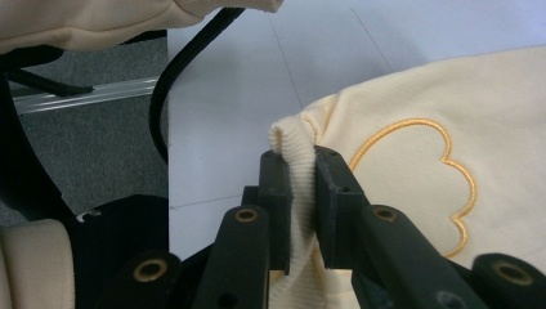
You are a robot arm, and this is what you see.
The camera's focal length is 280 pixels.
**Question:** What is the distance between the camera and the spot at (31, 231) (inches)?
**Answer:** 10.1 in

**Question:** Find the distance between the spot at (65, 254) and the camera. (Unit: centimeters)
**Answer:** 23.6 cm

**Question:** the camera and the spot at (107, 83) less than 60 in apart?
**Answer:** yes

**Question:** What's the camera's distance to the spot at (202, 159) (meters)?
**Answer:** 0.203 m

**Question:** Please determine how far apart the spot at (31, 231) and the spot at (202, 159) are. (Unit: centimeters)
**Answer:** 19.4 cm

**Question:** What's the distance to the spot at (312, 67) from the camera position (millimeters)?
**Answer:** 255 mm

